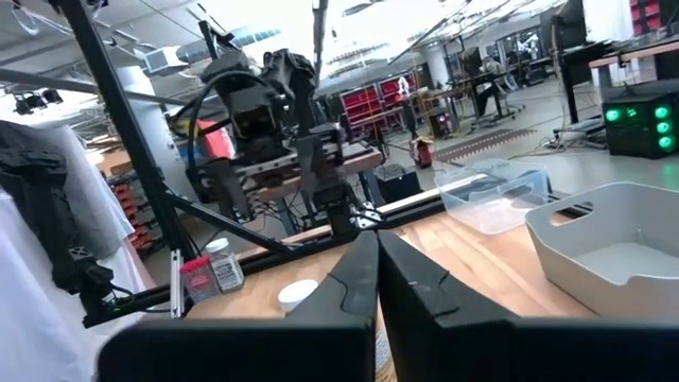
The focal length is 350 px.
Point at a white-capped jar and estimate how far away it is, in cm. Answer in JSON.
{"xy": [227, 270], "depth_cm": 70.4}
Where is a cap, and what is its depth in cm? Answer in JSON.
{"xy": [215, 245], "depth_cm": 69.6}
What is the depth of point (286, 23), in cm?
484.8
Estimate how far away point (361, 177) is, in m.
2.33
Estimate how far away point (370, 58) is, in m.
5.42
